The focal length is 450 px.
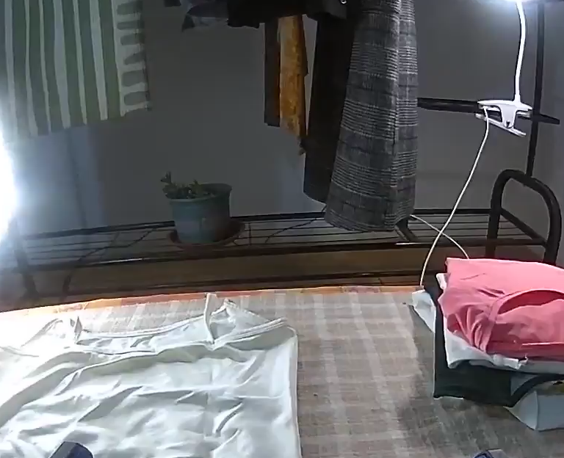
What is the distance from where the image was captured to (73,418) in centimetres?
37.4

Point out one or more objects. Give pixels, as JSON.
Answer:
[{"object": "clothes rack", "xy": [536, 69]}]

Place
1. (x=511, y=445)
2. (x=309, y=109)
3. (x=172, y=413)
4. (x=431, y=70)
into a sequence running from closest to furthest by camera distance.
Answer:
(x=511, y=445), (x=172, y=413), (x=309, y=109), (x=431, y=70)

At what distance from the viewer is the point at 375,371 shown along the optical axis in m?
0.44

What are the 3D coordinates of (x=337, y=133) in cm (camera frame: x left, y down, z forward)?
(-10.9, -19.3, 88.5)

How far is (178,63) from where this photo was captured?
1.37 meters

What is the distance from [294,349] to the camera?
459mm

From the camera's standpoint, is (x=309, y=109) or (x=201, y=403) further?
(x=309, y=109)

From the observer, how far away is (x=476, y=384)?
356 millimetres

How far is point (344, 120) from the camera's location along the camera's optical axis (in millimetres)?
790

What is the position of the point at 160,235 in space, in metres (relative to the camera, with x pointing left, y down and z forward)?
(0.301, 0.010, 1.099)

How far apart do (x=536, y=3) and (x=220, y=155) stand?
1.07 metres

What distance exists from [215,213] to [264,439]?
69.7cm

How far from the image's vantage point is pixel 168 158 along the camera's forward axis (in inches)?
58.65

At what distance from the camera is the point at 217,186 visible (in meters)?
1.04

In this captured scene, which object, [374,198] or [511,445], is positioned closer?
[511,445]

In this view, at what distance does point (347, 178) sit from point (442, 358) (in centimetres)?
44.6

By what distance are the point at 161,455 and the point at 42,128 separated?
83.2 centimetres
